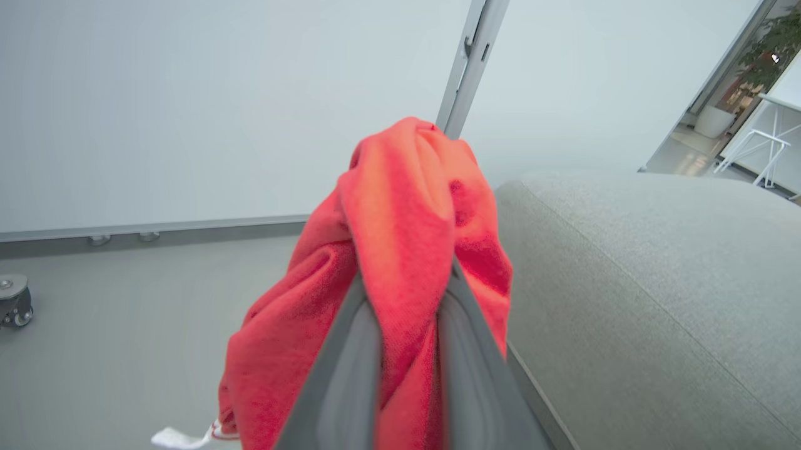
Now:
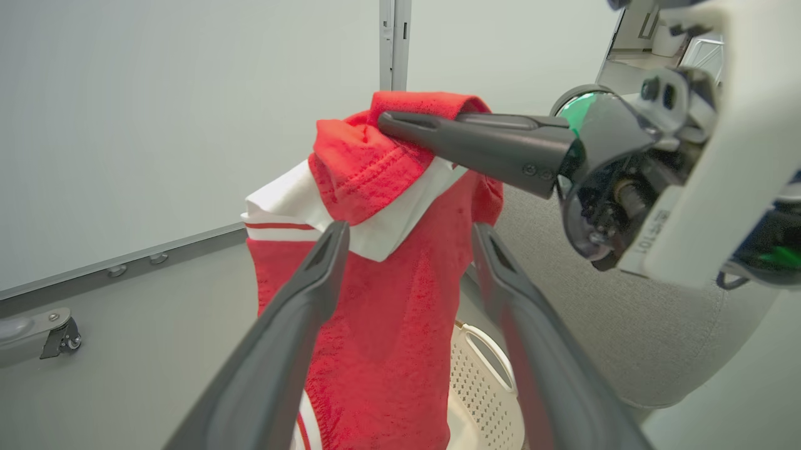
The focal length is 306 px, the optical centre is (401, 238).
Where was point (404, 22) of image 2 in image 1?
[487, 43]
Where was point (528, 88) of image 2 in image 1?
[589, 143]
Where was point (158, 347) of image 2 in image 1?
[118, 346]
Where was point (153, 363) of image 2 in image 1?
[106, 365]
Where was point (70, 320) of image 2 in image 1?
[24, 291]
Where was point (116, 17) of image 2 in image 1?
out of view
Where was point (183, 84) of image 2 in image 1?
[225, 50]
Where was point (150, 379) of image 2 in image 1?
[97, 386]
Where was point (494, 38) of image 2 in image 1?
[572, 84]
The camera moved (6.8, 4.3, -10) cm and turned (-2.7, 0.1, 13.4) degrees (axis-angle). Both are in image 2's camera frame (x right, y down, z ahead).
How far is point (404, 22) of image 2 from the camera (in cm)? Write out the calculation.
Match in image 1: (487, 43)
Lens distortion: small
With the camera's turn undone = (487, 43) rotated by (2.7, -0.1, -13.4) degrees = (438, 7)
Parallax in x = 438 - 404 = 34 px
Pixels from centre = 438 - 401 = 37 px
Depth = (focal length * move right - pixels from centre * move ahead) / parallax = (306 * 6.8 - 37 * (-10)) / 34 = (2080.8 - (-370)) / 34 = 2450.8 / 34 = 72.1 cm
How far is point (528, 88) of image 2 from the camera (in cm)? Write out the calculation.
Match in image 1: (589, 143)
Lens distortion: small
With the camera's turn undone = (589, 143) rotated by (2.7, -0.1, -13.4) degrees = (563, 85)
Parallax in x = 563 - 528 = 35 px
Pixels from centre = 563 - 401 = 162 px
Depth = (focal length * move right - pixels from centre * move ahead) / parallax = (306 * 6.8 - 162 * (-10)) / 35 = (2080.8 - (-1620)) / 35 = 3700.8 / 35 = 105.7 cm
